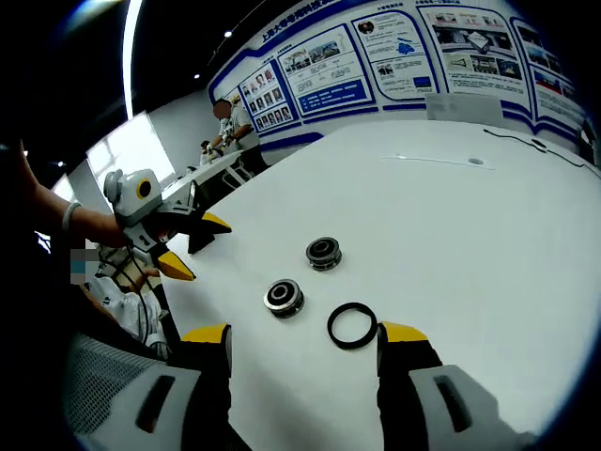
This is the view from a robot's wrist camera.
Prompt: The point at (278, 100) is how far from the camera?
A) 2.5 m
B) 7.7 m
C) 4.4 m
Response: A

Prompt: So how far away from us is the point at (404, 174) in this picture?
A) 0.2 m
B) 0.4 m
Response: B

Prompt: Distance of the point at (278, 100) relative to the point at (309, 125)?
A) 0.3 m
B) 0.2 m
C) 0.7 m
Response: C

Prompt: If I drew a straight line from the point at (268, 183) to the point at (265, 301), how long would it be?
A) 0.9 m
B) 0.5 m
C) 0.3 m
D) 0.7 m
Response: B

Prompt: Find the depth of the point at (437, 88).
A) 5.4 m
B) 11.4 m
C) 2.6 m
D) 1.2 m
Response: D

